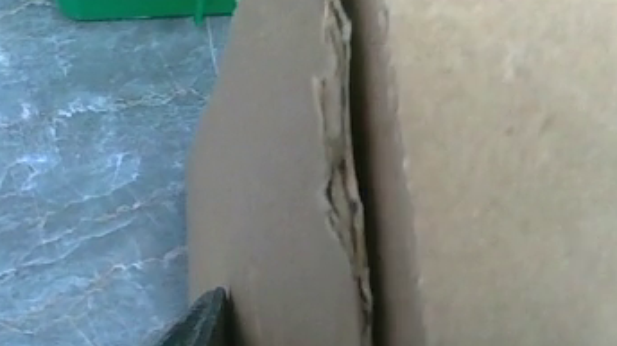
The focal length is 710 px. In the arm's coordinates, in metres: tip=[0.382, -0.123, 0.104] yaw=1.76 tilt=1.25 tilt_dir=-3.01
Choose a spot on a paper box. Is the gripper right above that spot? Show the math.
Paper box: at (526, 146)
Going straight down, the gripper lands at: (281, 310)
Offset right in the picture ≈ 0.017 m
Offset up in the picture ≈ 0.002 m
Picture right, in the arm's axes = (cos(yaw), sin(yaw)) = (cos(1.76), sin(1.76)) = (-0.188, 0.982)
Picture up, in the arm's axes = (-sin(yaw), cos(yaw)) = (-0.982, -0.188)
Move = offset right × picture right + offset up × picture up = 0.017 × (-0.188, 0.982) + 0.002 × (-0.982, -0.188) = (-0.005, 0.016) m
Target = tip + move = (0.382, -0.123) + (-0.005, 0.016) = (0.377, -0.107) m
Length of the move = √((-0.005)² + 0.016²) = 0.017 m
Lined up (within 0.02 m)? 0.017 < 0.02, so yes
